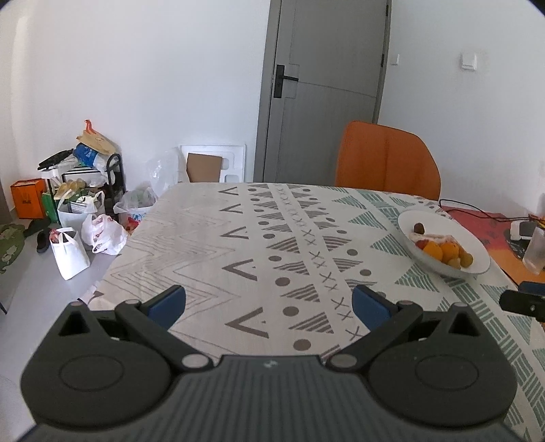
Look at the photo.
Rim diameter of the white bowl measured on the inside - 19.2 centimetres
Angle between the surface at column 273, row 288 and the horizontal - 0 deg
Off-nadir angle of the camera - 60 deg
